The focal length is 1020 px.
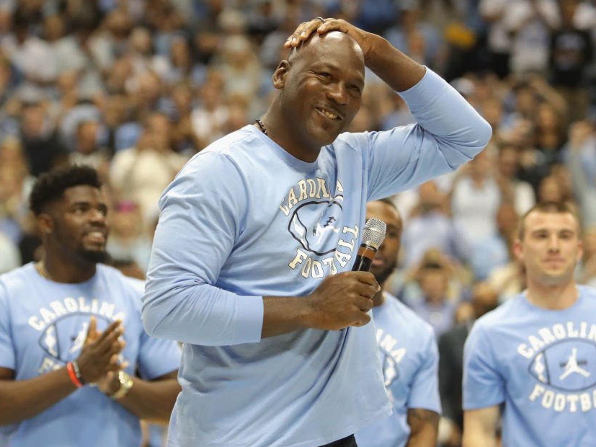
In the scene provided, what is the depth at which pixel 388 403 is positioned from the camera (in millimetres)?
3000

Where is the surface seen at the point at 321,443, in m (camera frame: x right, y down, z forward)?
(0.06, 0.60, 2.80)

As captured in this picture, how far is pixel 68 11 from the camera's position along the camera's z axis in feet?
45.8

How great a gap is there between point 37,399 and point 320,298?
1700 mm

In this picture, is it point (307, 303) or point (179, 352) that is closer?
point (307, 303)

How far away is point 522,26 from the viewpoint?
43.9 ft

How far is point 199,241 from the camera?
2.65 metres

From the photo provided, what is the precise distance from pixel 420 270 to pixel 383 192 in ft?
17.5

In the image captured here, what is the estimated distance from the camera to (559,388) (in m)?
4.32

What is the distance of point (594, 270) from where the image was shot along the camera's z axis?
28.9 ft

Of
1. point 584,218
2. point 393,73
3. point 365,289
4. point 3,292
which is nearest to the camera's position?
point 365,289

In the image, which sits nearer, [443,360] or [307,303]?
[307,303]

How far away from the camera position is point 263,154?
289 cm

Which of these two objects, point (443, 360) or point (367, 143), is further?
point (443, 360)

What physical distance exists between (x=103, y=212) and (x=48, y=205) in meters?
0.23

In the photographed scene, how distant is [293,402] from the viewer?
9.13 feet

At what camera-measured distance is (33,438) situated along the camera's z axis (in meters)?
4.02

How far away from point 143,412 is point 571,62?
10.4 m

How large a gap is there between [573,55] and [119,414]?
10.4 meters

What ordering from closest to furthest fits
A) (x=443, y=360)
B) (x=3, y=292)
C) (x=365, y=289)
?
(x=365, y=289) → (x=3, y=292) → (x=443, y=360)

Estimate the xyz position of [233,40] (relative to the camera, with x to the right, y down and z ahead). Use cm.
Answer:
(-82, -235, 1322)

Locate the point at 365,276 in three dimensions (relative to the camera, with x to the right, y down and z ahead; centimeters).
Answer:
(17, 14, 265)

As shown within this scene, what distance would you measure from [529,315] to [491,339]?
21 cm
